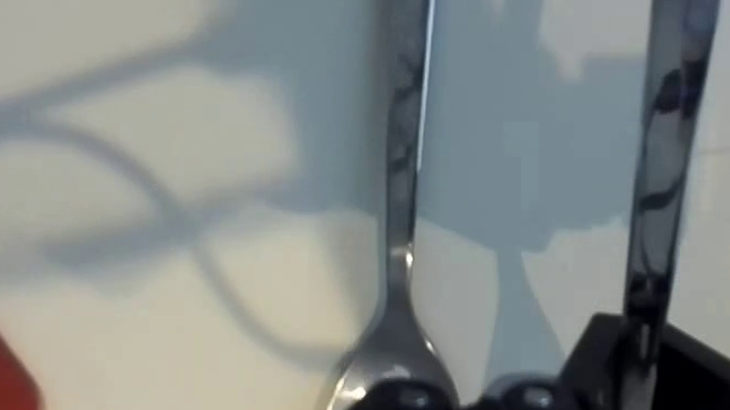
Given the spoon at 405,127 and the fork at 674,127, the farther one from the lens is the spoon.
Given the spot at 535,87 and the spot at 39,323, the farther one from the lens is the spot at 39,323.
Along the camera's viewing axis, the spot at 367,264 is twenty-three centimetres out.
Relative to the camera, the spot at 143,112 sits at a depth of twenty-three centimetres.
Seen from the camera, the spot at 4,314 lies at a depth of twenty-five centimetres.
The distance between the lens and the spot at 548,85 is twenty centimetres.
